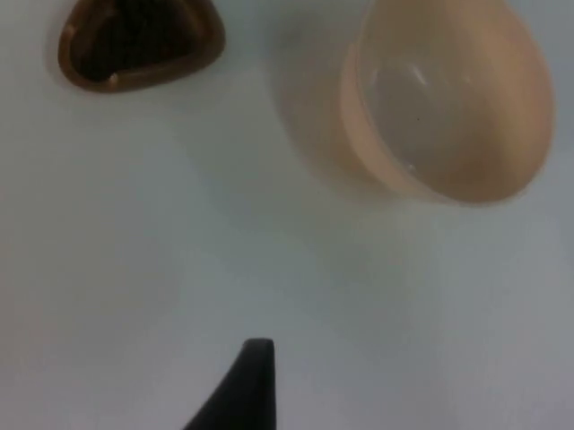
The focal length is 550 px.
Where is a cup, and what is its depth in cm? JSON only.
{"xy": [135, 40], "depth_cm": 31.3}
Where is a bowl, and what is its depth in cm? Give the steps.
Position in the image: (448, 99)
Edges: (339, 101), (553, 101)
Apparent span = 553 - 339 = 214 px
Real span ≈ 13.8 cm
Distance = focal length · real span / apparent span = 550 · 13.8 / 214 = 35.5 cm
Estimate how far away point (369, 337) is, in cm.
35.5
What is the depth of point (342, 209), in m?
0.364
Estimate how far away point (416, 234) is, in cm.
38.3
